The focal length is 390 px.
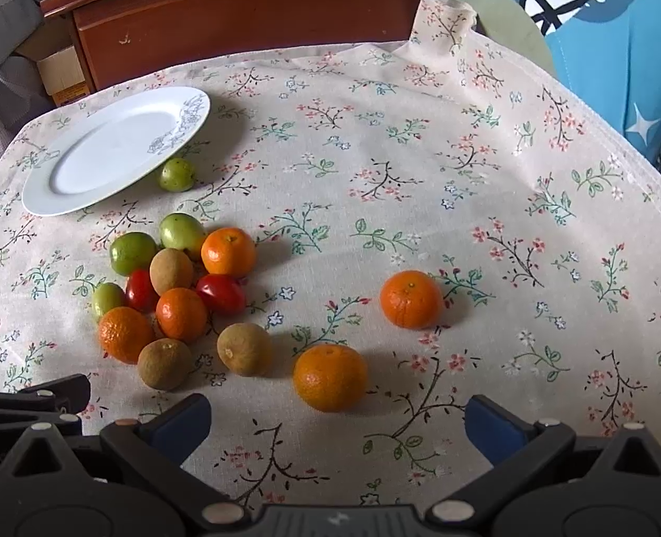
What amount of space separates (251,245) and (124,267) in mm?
86

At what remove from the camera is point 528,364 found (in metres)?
0.195

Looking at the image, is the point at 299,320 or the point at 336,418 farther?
the point at 299,320

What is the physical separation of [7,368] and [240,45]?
0.428 meters

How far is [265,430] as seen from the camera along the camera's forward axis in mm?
179

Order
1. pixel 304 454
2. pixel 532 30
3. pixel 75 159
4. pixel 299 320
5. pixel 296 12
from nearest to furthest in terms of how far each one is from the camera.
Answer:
pixel 304 454 < pixel 299 320 < pixel 532 30 < pixel 75 159 < pixel 296 12

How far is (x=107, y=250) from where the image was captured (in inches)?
10.18

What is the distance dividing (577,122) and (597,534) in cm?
27.8

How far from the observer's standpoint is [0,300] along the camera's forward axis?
232mm

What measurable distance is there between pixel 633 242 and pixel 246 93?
386 millimetres

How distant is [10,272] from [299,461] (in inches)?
11.23

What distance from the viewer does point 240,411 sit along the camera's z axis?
0.608ft

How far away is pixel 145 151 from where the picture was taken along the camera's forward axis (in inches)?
12.63

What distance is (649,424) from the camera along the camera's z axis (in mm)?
163

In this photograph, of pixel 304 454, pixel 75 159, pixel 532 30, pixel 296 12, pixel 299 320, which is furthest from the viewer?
pixel 296 12

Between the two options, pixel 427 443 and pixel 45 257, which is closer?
pixel 427 443

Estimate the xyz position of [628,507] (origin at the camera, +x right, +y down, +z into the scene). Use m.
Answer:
(0.052, 0.039, 0.043)

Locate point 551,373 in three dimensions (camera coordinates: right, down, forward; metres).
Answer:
(0.126, 0.057, 0.190)

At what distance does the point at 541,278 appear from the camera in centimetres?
23.7

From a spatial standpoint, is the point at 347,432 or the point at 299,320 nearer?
the point at 347,432

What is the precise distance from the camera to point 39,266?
0.825 feet

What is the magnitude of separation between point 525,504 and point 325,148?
0.310 meters

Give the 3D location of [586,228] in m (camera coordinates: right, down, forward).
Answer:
(0.196, -0.035, 0.254)
